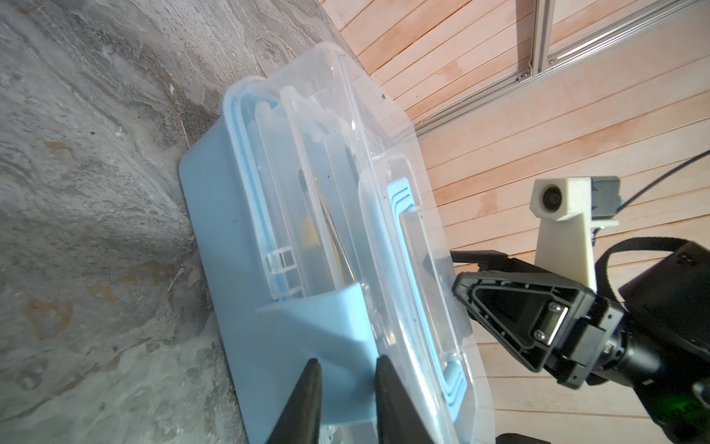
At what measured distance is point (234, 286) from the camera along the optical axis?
0.146m

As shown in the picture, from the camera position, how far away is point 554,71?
0.673m

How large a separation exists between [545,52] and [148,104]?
0.843 meters

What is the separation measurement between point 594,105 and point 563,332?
0.757 metres

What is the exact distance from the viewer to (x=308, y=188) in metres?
0.119

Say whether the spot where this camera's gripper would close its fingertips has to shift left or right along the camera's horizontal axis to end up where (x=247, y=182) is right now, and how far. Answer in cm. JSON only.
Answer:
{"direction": "left", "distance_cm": 4.9}

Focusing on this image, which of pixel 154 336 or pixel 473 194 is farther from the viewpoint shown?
pixel 473 194

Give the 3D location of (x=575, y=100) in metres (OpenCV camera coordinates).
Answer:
(0.599, -0.316, 0.656)

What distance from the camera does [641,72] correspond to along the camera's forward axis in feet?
1.951

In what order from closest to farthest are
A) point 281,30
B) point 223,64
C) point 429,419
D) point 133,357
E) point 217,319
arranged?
point 429,419 < point 133,357 < point 217,319 < point 223,64 < point 281,30

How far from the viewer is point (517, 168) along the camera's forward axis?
0.710 m

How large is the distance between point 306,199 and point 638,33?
0.971 meters

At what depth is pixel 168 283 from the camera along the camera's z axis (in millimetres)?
147

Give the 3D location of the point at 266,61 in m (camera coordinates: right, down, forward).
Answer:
(-0.092, -0.175, 0.279)

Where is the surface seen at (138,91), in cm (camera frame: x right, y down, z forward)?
(-13.4, -8.2, 15.9)

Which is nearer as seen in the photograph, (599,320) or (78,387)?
(78,387)

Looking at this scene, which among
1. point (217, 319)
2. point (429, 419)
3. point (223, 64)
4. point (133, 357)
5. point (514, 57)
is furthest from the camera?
point (514, 57)

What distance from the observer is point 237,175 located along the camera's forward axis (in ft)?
0.420

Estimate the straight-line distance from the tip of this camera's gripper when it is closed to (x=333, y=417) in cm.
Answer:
2.1

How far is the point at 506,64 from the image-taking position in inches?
27.00

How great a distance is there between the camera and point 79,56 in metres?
0.138

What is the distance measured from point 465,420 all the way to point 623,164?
0.785 metres

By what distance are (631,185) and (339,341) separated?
83.8 cm

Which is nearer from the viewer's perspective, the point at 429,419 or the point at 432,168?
the point at 429,419

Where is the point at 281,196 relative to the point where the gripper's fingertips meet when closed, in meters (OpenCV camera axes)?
(-0.032, -0.066, 0.029)

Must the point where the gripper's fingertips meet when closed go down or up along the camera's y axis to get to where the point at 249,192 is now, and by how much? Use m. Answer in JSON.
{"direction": "up", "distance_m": 0.067}

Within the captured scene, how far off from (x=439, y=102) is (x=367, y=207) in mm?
820
